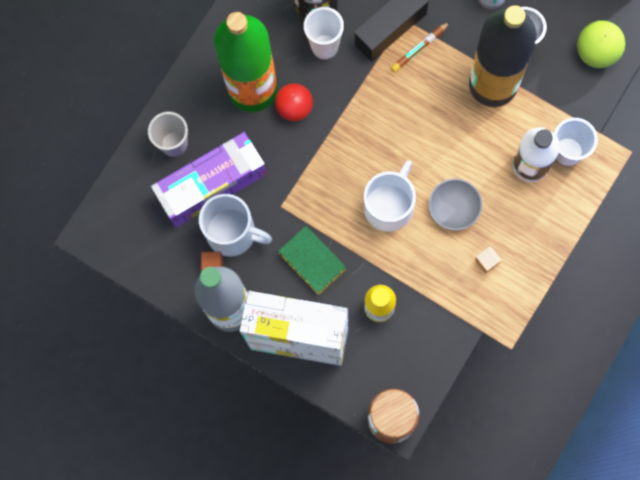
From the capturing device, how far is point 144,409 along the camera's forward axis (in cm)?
291.1

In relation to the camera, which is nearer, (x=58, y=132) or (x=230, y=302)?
(x=230, y=302)

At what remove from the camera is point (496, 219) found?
216.6 cm

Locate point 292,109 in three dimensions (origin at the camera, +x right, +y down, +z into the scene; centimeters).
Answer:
(-4.8, -22.6, 216.6)

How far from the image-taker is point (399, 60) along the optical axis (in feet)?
7.287

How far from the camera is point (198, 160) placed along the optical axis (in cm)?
213.4

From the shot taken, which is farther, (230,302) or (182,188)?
(182,188)

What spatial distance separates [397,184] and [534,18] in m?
0.374

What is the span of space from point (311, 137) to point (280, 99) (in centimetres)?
9.1

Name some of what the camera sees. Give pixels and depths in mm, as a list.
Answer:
- bowl (455, 204): 2169 mm
- bottle (246, 62): 1992 mm

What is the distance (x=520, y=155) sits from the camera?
6.869ft

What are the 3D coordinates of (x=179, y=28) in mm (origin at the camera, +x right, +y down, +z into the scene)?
(-350, -527, 3115)

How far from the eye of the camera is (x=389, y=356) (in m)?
2.122

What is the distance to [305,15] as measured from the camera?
2205mm

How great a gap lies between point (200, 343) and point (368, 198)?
90.5cm

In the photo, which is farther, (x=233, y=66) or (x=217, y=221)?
(x=217, y=221)

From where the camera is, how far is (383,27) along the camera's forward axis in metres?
2.187

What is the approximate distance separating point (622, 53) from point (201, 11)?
4.185 ft
